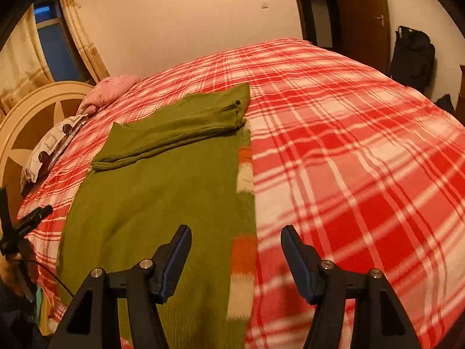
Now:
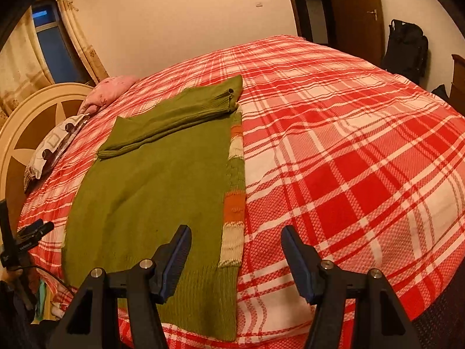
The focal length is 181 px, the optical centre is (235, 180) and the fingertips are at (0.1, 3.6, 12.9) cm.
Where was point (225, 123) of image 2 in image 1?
[231, 141]
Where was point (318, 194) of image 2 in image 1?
[338, 245]
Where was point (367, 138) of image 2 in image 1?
[393, 175]
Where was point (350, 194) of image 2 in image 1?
[373, 247]
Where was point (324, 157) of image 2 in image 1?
[347, 199]
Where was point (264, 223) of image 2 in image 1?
[276, 277]
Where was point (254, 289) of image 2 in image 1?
[263, 342]
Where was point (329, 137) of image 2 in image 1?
[352, 172]
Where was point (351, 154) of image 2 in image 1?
[376, 197]
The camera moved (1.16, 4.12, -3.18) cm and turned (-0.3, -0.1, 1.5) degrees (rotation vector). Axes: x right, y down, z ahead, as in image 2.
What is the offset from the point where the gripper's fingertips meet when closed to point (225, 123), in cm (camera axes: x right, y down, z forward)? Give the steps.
In image 1: (231, 141)
Lens distortion: too large to triangulate
Depth by eye ~ 31.2 cm
Right of the camera ~ -1.9 cm
Down from the camera ~ -10.2 cm
Offset = (right, down, depth) - fingertips = (-1.9, -10.2, 31.2) - (0.1, 3.6, 12.9) = (-2.0, -13.8, 18.3) cm
Between the fingers? no
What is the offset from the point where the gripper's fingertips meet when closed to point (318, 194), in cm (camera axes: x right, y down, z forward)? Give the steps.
In image 1: (338, 245)
Lens distortion: too large to triangulate
Depth by eye ~ 16.6 cm
Right of the camera ~ 8.2 cm
Down from the camera ~ 1.3 cm
Offset = (right, down, depth) - fingertips = (8.2, 1.3, 16.6) - (0.1, 3.6, 12.9) = (8.1, -2.3, 3.7) cm
Between the fingers? no
